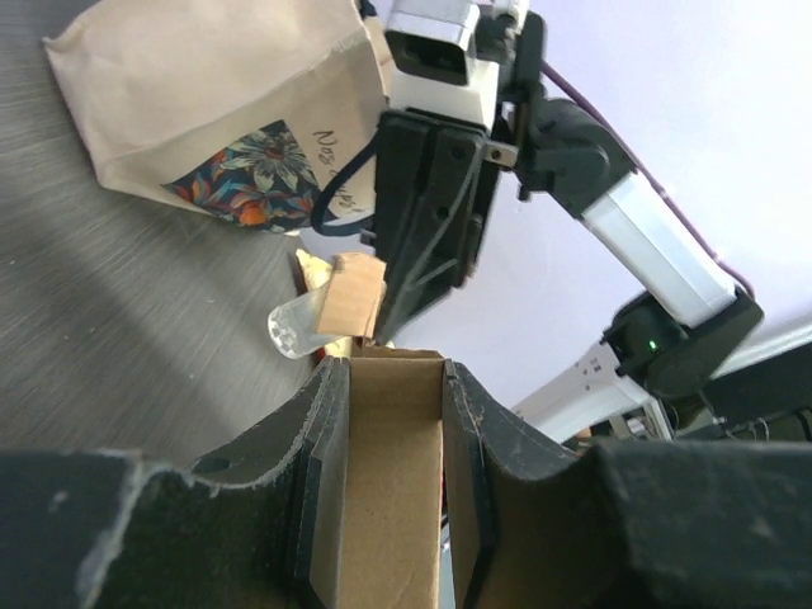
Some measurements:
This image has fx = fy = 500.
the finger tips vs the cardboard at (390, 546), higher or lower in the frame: higher
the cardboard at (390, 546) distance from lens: 13.6 centimetres
